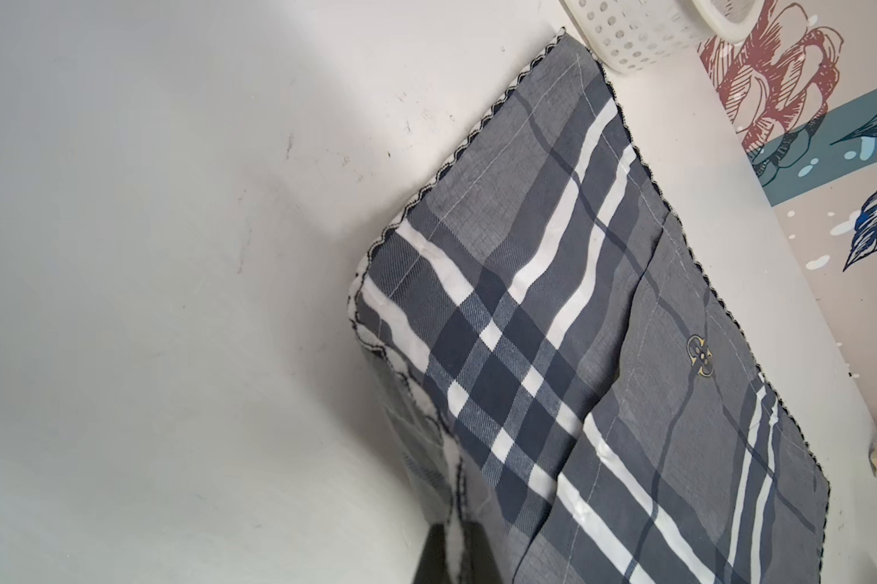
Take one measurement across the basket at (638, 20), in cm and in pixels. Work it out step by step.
Physical size ≈ 12.6 cm
Edges: (579, 27), (752, 27)
Size in pixels = 752 − 579 = 173 px
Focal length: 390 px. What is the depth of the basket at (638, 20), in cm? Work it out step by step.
Depth = focal length × physical size ÷ size in pixels = 390 × 12.6 ÷ 173 = 28.4 cm
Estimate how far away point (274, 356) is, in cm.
16.3
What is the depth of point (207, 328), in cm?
15.1
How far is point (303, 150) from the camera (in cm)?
18.1
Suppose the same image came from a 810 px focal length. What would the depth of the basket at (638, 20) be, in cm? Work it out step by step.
Depth = focal length × physical size ÷ size in pixels = 810 × 12.6 ÷ 173 = 59.0 cm
